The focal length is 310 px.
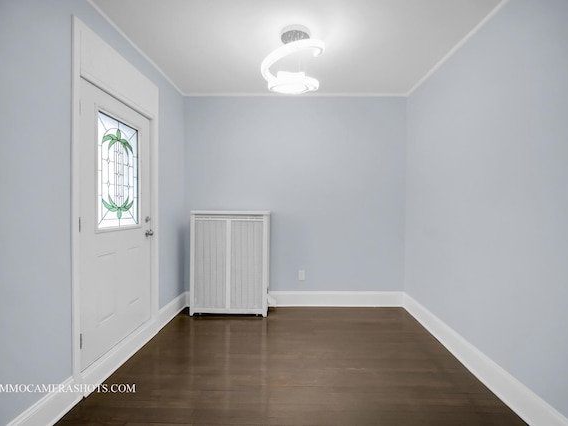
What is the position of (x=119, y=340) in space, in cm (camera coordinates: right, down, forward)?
(-127, 98, 237)

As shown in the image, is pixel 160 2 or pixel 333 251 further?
pixel 333 251

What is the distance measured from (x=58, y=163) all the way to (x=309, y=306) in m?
2.90

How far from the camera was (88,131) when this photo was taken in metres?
2.00

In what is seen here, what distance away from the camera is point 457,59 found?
253 centimetres

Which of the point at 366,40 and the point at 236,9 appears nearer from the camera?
the point at 236,9

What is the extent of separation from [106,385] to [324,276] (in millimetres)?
2398

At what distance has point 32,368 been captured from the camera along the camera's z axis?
5.13 ft

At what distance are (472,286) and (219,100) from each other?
3235 millimetres

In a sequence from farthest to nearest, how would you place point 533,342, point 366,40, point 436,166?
point 436,166 → point 366,40 → point 533,342

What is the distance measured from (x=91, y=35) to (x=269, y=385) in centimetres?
259

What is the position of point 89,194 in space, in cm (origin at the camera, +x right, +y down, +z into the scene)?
(-127, -12, 201)

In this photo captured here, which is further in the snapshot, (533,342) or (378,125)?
(378,125)

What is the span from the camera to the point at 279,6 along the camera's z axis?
204 centimetres

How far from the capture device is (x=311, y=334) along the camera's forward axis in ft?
9.55

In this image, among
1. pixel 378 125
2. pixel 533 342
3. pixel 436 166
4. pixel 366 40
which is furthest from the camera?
pixel 378 125

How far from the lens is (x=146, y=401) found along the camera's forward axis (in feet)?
6.23

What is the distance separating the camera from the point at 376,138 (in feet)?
12.1

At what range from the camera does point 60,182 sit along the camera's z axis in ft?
5.74

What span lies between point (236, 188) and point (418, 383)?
2651 mm

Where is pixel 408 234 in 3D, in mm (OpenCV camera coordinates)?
(1473, 254, 3605)

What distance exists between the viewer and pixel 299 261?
3717 mm

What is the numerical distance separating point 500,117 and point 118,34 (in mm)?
2794
